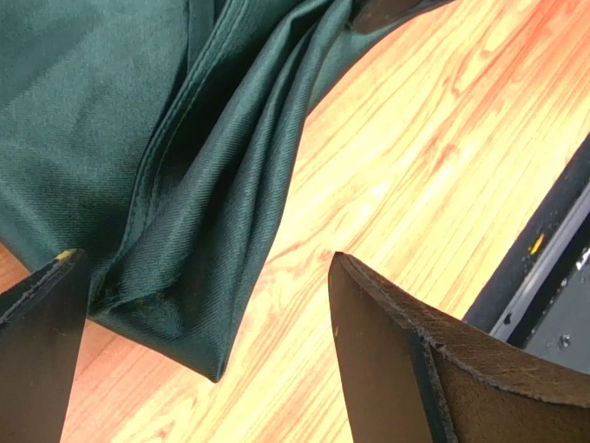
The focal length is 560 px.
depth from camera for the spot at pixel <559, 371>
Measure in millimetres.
85
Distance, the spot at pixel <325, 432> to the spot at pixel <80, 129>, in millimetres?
148
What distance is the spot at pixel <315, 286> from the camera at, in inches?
8.6
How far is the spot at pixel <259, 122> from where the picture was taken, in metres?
0.173
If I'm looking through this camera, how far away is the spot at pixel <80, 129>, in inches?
6.6
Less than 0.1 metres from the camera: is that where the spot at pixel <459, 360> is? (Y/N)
Y
